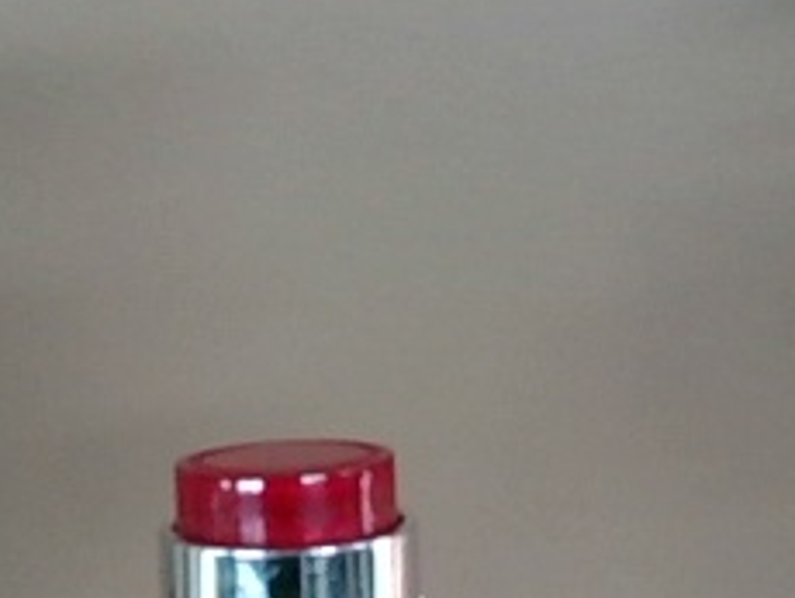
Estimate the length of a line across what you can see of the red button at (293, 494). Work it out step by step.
Actual span ≈ 2.3 cm
Opposite edges: (178, 494), (395, 494)
Apparent span = 395 - 178 = 217 px
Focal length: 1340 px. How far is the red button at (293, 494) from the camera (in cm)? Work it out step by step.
Depth = focal length · actual span / apparent span = 1340 · 2.3 / 217 = 14.2 cm
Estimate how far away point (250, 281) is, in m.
0.34
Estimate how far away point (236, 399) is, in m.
0.35
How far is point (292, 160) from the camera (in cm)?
33.4
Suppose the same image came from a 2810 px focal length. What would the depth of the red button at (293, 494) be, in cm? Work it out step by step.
Depth = focal length · actual span / apparent span = 2810 · 2.3 / 217 = 29.8 cm
